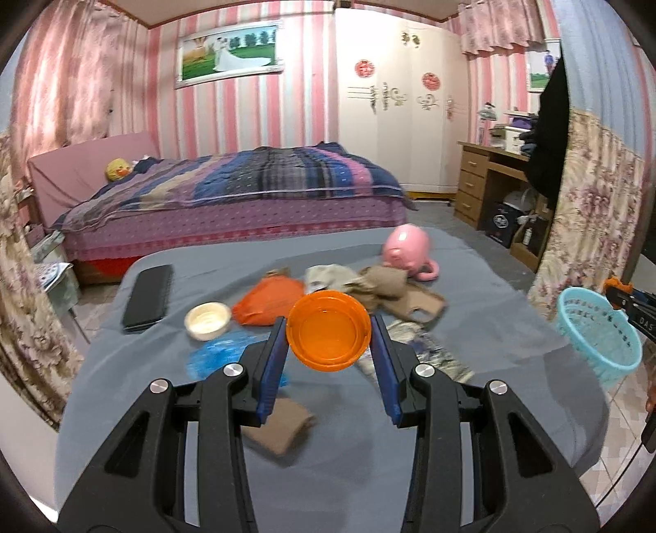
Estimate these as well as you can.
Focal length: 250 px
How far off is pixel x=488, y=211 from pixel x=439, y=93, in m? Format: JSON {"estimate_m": 1.435}
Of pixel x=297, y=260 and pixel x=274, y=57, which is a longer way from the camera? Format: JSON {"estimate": "pixel x=274, y=57"}
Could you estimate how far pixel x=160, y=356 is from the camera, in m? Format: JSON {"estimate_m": 0.252}
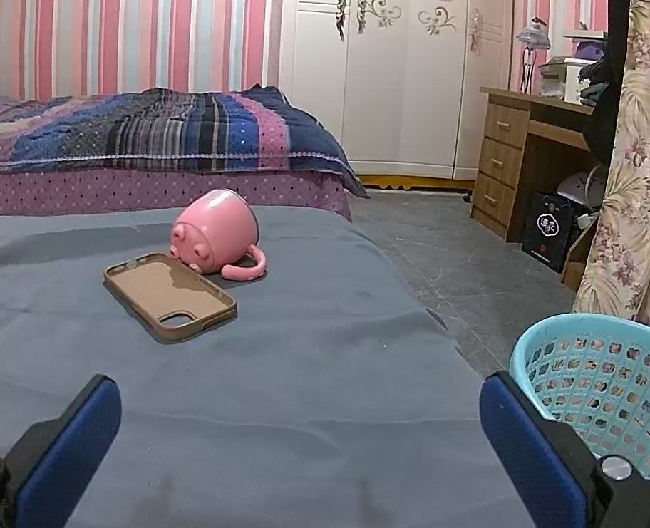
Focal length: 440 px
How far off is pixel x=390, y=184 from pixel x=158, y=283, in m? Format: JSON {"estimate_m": 2.498}
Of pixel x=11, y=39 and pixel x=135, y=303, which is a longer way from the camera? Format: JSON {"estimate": "pixel x=11, y=39"}
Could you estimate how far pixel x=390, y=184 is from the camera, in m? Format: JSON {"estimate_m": 2.774}
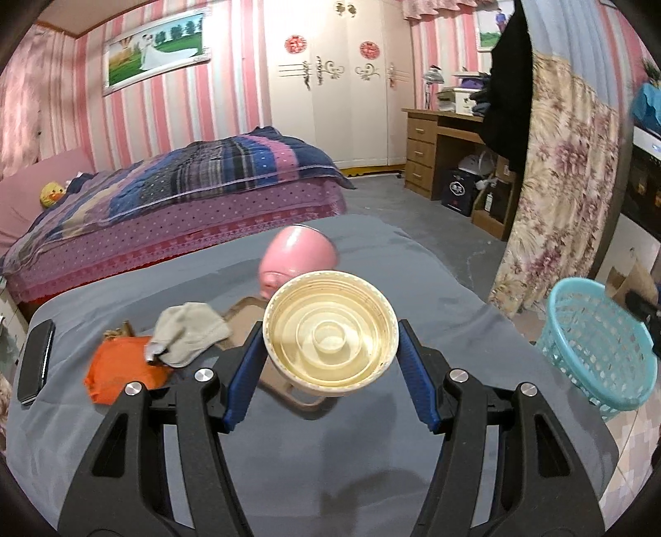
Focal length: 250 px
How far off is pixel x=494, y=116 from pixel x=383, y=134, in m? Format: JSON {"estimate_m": 1.518}
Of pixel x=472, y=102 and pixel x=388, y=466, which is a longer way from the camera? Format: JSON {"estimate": "pixel x=472, y=102"}
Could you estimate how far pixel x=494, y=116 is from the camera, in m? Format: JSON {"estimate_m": 1.023}
